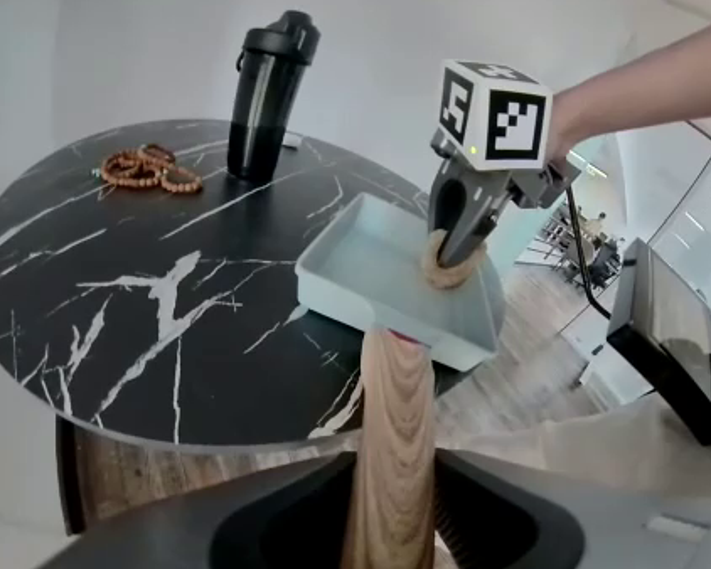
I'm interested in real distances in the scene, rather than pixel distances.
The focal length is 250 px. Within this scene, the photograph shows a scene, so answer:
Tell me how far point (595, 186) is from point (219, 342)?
4.09 metres

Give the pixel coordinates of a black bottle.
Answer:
(268,95)

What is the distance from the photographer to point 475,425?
86.5cm

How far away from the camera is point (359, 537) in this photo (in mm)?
60

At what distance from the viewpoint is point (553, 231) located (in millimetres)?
2572

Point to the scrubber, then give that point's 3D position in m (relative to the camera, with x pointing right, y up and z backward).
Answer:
[445, 261], at (0.097, 0.027, -0.267)

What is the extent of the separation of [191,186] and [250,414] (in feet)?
0.89

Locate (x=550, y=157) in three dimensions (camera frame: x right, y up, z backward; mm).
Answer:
(170, 124, -185)

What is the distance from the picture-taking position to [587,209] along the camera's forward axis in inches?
99.05

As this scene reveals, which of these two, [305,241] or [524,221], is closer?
[305,241]

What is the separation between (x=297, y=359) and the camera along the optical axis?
0.16 m

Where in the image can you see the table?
[138,308]

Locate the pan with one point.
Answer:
(373,271)

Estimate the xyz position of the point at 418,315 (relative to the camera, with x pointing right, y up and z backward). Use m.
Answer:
(0.060, -0.029, -0.234)

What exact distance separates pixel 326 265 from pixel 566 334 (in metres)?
2.29

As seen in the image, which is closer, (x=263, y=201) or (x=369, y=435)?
(x=369, y=435)

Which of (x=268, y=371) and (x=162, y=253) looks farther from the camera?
(x=162, y=253)

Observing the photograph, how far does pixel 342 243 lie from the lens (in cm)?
28.7

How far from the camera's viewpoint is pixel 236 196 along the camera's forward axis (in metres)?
0.29

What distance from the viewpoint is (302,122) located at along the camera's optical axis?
0.81 meters

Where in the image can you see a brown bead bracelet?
(149, 170)

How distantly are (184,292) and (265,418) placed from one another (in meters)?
0.11
